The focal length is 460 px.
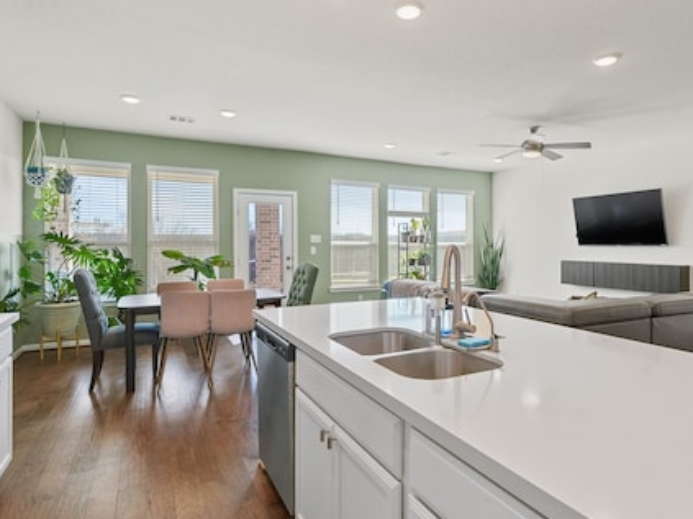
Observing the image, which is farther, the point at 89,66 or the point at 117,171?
the point at 117,171

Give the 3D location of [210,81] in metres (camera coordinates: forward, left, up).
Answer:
(3.73, 1.07, 1.43)

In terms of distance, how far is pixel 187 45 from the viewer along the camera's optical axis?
3.06m

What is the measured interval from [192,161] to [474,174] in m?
4.70

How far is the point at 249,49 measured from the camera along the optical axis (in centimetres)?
309

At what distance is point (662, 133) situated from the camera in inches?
200

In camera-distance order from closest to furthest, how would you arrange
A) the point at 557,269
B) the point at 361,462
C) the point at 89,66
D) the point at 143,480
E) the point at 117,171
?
the point at 361,462 < the point at 143,480 < the point at 89,66 < the point at 117,171 < the point at 557,269

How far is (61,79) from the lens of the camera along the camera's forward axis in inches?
151

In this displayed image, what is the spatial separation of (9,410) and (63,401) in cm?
134

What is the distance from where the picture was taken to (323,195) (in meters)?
6.73

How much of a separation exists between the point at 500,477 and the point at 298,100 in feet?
12.9

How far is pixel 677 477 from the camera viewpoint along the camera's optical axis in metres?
0.72

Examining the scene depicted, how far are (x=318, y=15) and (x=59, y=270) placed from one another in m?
4.35

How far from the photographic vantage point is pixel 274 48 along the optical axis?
9.99 feet

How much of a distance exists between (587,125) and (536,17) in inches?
109

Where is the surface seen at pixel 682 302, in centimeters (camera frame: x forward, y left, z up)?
(349, -271, -34)

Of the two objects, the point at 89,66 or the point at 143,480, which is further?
the point at 89,66

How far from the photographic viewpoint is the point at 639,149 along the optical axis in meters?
5.66

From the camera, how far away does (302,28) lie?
274 centimetres

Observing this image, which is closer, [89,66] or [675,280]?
[89,66]

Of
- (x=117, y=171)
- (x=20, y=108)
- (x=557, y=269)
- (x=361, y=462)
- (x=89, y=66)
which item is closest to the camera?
(x=361, y=462)

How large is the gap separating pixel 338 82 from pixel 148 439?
2856 mm

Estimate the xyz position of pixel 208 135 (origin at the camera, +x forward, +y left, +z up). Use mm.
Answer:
(5632, 1621, 1505)
